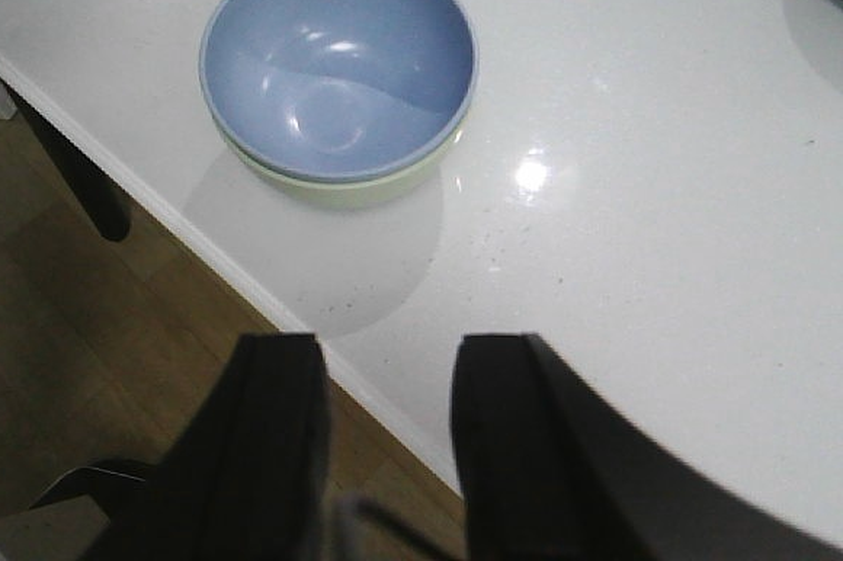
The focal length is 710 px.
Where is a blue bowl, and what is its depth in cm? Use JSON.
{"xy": [337, 53], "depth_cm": 40.4}
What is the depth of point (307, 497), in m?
0.082
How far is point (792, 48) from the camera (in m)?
0.433
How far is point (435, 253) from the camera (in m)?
0.369
